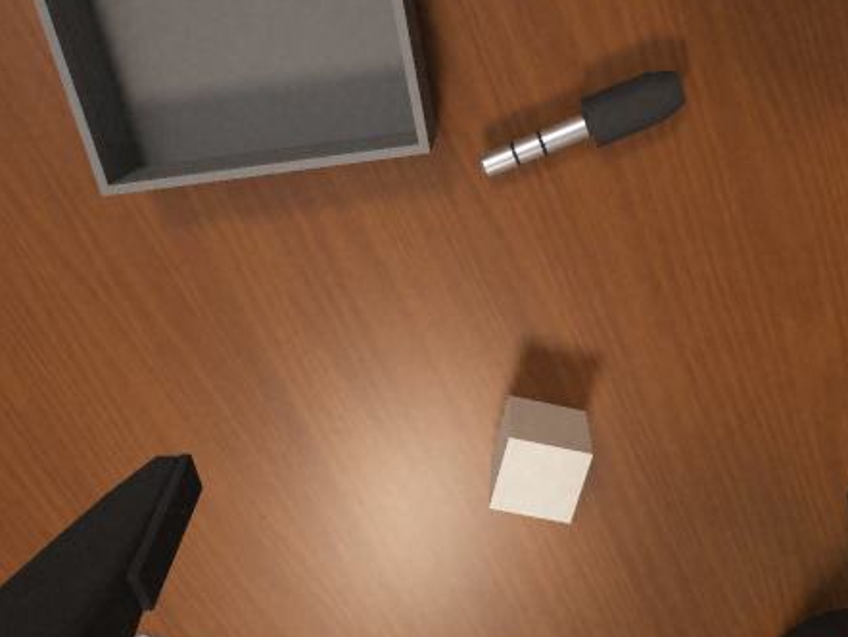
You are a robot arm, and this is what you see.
| the tray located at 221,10 L/R of the gripper | left |
| measured fingertip distance to pixel 678,359 | 13.5 cm |
| left/right shift for pixel 651,70 | right 3.0 cm |
